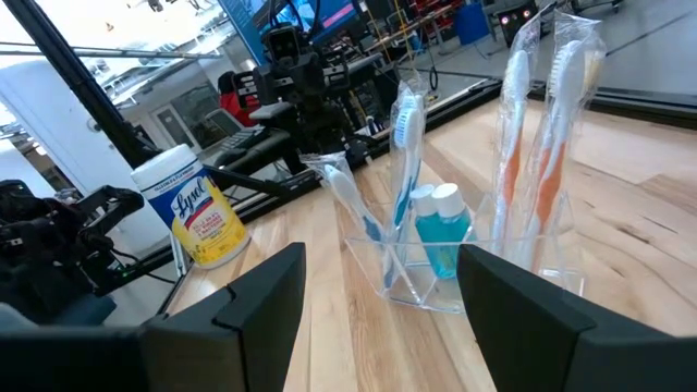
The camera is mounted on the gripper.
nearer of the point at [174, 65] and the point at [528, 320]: point at [528, 320]
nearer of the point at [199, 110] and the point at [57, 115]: point at [57, 115]
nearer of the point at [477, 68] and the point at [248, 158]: point at [248, 158]
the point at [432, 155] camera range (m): 0.63
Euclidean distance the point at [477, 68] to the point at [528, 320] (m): 4.89
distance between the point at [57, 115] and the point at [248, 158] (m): 3.79
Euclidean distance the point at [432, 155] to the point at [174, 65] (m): 5.54
